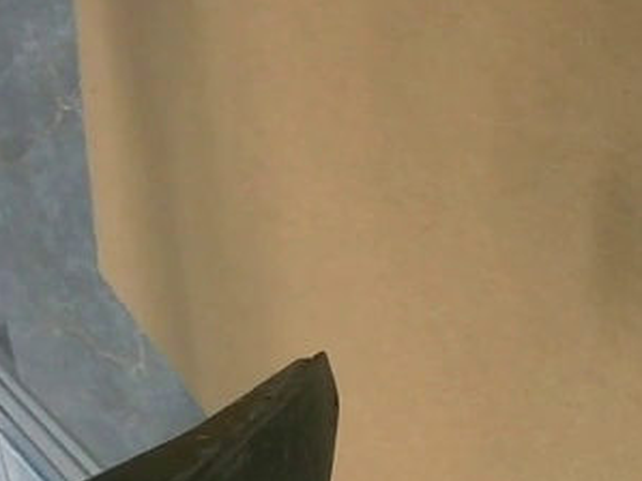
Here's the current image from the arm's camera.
Q1. what is distance of the point at column 565, row 406 to the camera
A1. 204 mm.

Q2. Please report the distance between the lens and the point at column 585, row 357.
A2. 194 mm.

Q3. How far is the point at column 181, row 250 from me, looking through this camera?
A3. 366 mm.

